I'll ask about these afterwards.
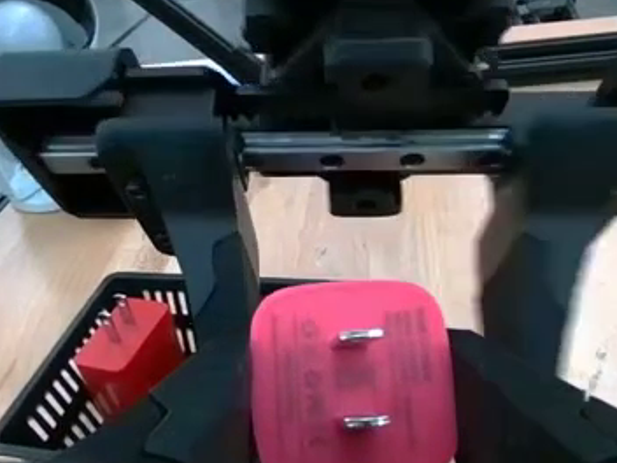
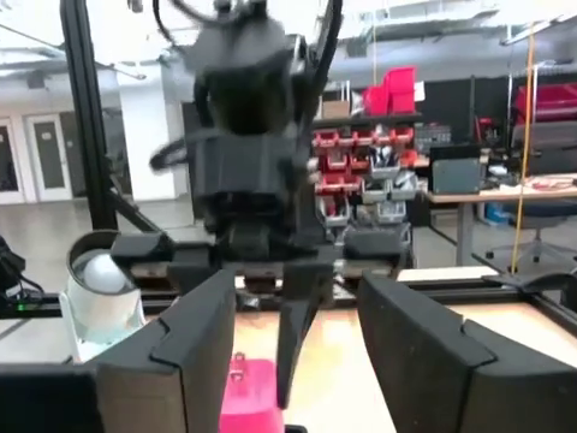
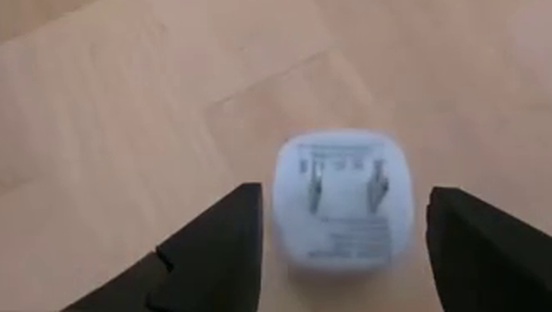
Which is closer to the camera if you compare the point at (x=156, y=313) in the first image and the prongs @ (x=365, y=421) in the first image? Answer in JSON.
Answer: {"answer": "prongs @ (x=365, y=421) in the first image"}
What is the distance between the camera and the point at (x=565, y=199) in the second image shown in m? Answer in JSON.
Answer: {"answer_m": 2.268}
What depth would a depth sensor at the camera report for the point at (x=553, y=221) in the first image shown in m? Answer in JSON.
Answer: {"answer_m": 0.120}
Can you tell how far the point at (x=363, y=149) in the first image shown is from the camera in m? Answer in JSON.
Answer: {"answer_m": 0.142}
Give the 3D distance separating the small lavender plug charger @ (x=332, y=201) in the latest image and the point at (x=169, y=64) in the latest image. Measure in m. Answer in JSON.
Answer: {"answer_m": 0.076}
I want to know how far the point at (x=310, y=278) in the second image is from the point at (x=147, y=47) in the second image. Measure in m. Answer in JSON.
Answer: {"answer_m": 5.404}
